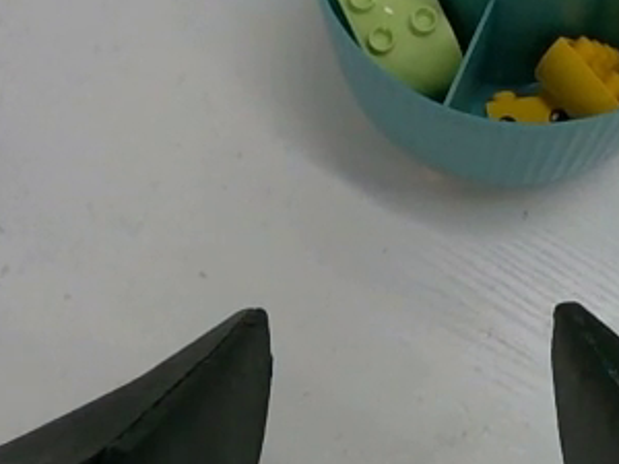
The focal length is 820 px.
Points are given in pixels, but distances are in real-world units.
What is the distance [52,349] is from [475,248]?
0.580ft

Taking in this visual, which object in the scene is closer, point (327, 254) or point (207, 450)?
point (207, 450)

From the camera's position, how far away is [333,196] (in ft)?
1.14

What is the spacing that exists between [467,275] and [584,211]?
0.06 metres

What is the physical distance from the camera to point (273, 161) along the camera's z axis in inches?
13.97

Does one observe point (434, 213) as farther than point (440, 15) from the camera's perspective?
Yes

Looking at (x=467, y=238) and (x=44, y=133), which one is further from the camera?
(x=44, y=133)

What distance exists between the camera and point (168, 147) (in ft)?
1.19

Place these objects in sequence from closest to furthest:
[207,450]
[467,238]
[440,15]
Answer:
[207,450]
[440,15]
[467,238]

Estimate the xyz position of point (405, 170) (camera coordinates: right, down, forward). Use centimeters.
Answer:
(4.1, -2.6, 34.5)

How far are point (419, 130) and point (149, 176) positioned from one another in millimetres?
135

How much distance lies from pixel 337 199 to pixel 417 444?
0.11 meters

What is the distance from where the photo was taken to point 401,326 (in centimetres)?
33.1

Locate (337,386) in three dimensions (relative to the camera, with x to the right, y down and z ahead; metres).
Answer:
(0.012, 0.062, 0.329)

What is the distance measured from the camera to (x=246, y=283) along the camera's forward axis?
34.5 centimetres

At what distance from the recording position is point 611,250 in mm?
324

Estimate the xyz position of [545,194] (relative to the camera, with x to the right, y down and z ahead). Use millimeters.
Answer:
(99, -16, 334)

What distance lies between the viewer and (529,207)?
0.33 meters

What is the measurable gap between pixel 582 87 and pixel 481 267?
0.318ft

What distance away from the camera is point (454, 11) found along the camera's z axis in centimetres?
27.9

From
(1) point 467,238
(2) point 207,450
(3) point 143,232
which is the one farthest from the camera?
(3) point 143,232

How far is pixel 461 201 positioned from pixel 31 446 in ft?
0.87

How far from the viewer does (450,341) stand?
1.070 feet
